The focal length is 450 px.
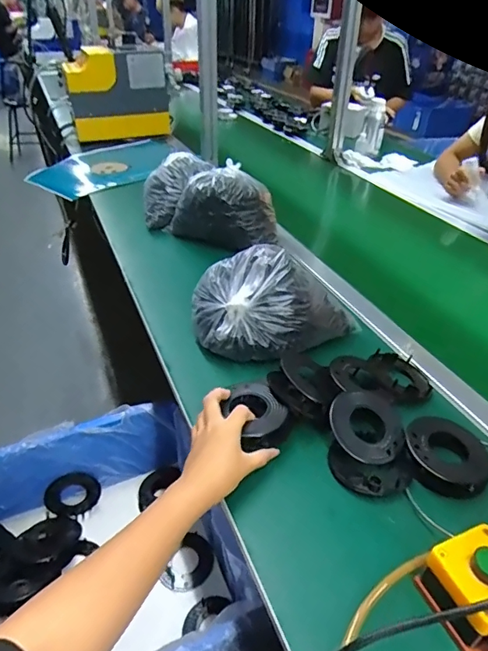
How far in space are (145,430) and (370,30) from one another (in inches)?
79.60

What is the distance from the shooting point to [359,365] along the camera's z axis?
65.6 centimetres

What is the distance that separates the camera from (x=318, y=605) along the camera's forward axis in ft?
1.530

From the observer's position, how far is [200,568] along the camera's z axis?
786 millimetres

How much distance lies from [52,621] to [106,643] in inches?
1.98

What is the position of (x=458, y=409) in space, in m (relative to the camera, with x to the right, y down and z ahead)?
(0.292, 0.115, 0.619)

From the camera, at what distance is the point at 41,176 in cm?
147.5

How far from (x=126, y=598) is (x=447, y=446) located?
1.277ft

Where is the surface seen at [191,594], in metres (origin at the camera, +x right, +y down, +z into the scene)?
(-0.087, 0.443, 0.750)

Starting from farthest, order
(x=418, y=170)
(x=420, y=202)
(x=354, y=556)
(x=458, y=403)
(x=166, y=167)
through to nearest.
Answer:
(x=418, y=170) → (x=420, y=202) → (x=166, y=167) → (x=458, y=403) → (x=354, y=556)

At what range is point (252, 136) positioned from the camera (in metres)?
1.954

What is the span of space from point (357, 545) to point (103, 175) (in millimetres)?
1201

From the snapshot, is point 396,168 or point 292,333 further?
point 396,168

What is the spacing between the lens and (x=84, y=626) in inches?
13.80

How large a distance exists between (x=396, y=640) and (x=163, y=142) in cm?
170.8

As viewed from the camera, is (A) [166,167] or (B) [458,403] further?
(A) [166,167]

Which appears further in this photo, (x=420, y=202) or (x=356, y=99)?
(x=356, y=99)

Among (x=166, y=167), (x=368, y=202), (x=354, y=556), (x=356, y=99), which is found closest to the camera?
(x=354, y=556)

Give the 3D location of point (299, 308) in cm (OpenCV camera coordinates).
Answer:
(7.9, -2.4, 65.2)

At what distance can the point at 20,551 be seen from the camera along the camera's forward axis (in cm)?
79.7

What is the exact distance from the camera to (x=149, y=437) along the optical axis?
2.796ft

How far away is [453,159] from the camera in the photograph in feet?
4.573

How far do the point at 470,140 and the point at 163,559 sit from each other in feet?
4.630
